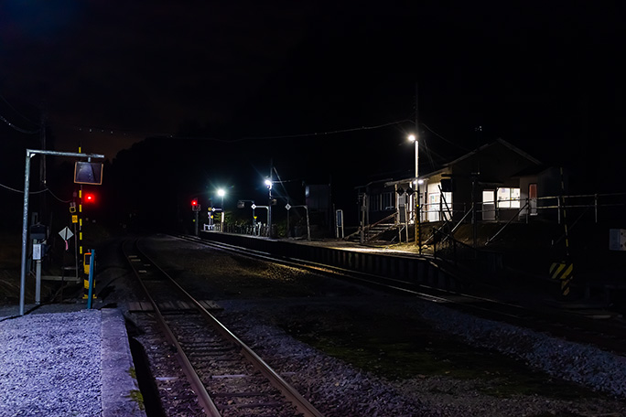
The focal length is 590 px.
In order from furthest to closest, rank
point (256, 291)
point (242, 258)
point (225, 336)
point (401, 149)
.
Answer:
point (401, 149), point (242, 258), point (256, 291), point (225, 336)

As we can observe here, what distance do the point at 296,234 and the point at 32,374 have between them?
39467 mm

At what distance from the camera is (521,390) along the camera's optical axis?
23.9 ft

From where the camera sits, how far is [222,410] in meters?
6.26

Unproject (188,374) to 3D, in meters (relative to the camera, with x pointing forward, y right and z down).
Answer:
(7.65, -1.62, 2.16)

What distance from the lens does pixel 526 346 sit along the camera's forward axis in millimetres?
9758

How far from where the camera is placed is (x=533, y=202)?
34031mm

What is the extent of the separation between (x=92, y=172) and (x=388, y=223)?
989 inches

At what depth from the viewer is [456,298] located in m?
15.0

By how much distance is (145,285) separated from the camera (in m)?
18.7

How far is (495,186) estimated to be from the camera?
35406mm

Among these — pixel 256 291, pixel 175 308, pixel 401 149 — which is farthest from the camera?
pixel 401 149

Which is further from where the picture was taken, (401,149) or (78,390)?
(401,149)

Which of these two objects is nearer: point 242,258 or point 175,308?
point 175,308

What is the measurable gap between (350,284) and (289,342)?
8740mm

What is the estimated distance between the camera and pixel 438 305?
45.0 feet

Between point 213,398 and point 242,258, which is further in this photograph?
point 242,258

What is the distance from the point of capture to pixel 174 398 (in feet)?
22.0

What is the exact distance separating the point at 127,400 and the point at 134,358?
2.91m

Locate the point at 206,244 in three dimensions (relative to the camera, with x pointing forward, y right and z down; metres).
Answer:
(46.12, -8.35, 2.83)

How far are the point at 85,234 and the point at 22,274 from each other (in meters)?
54.7

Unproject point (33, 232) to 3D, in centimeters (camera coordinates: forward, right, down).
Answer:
(1309, -621, 54)

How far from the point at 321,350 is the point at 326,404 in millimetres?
3157
